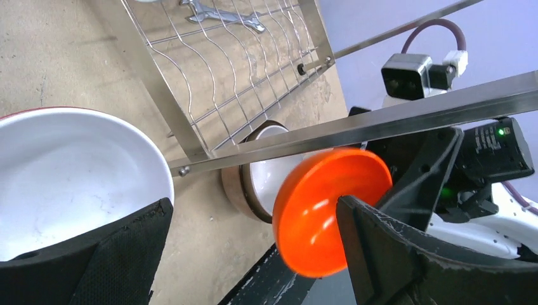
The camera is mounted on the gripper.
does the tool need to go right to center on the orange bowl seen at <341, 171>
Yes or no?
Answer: Yes.
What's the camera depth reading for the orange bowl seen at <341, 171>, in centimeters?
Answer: ~22 centimeters.
